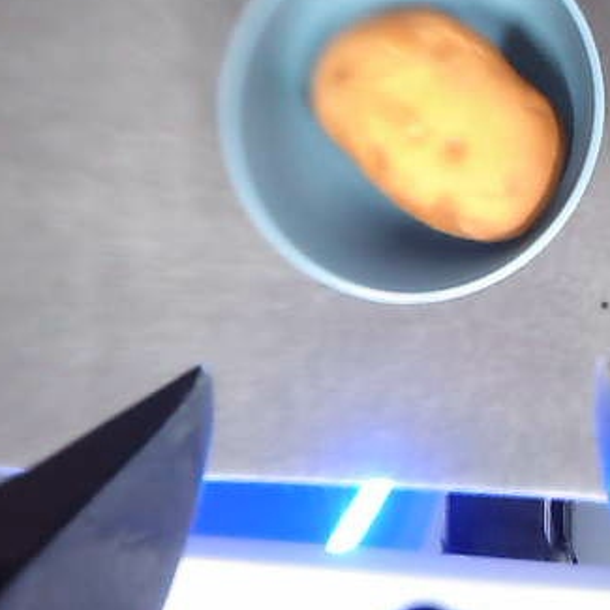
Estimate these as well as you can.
Q1. What's the remaining forward stroke to the potato?
A1. 141 mm

Q2. In the left-right direction, how far is the potato from the fingers?
A2. right 2 mm

